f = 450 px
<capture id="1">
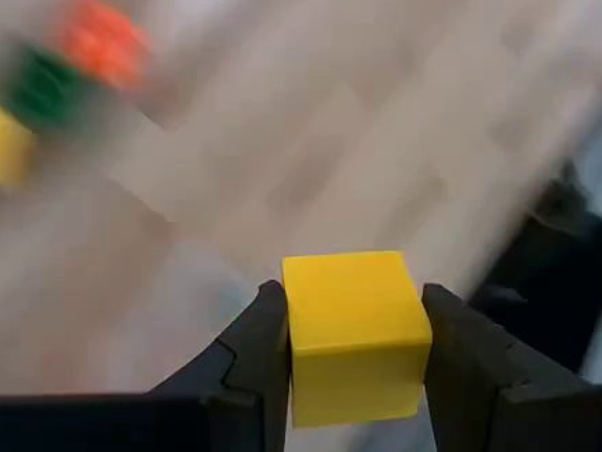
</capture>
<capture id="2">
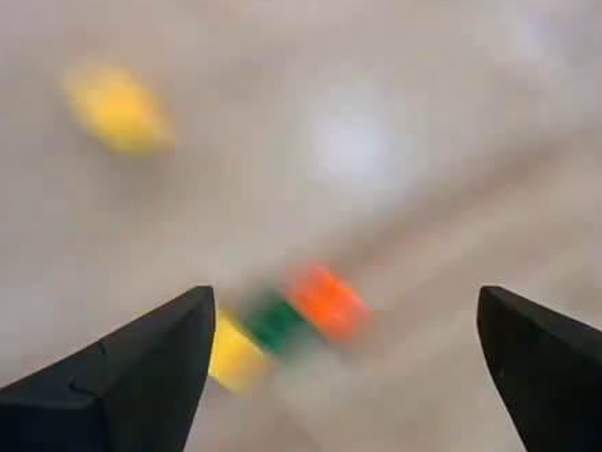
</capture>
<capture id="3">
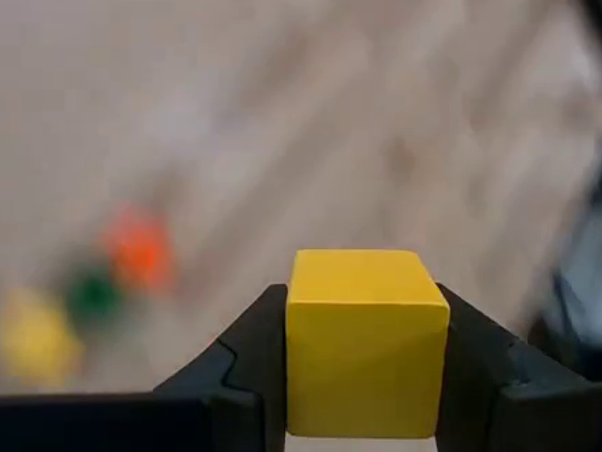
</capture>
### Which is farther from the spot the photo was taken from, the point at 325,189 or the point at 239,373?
point at 325,189

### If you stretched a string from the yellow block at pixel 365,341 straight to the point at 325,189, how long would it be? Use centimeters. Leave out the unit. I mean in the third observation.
29.4

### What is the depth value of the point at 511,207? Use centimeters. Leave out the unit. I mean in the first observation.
44.0

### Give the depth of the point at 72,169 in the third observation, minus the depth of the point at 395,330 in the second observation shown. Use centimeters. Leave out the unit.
-6.0

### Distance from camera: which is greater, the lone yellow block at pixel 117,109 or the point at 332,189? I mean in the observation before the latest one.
point at 332,189

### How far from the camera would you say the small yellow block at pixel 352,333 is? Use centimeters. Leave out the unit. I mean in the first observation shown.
8.6

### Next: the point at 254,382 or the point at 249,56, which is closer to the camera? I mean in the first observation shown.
point at 254,382

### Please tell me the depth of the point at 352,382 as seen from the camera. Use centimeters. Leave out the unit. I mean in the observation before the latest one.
33.3

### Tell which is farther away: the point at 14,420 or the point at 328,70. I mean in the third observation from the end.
point at 328,70

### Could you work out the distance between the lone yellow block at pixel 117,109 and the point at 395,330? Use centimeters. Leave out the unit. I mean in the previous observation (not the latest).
24.3

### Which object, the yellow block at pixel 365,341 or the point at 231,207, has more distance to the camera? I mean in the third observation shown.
point at 231,207

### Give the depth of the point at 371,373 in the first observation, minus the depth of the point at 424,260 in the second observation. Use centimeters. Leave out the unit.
-24.6

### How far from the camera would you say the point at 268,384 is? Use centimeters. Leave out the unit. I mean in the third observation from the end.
6.9

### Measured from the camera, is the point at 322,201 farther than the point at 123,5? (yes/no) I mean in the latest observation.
Yes

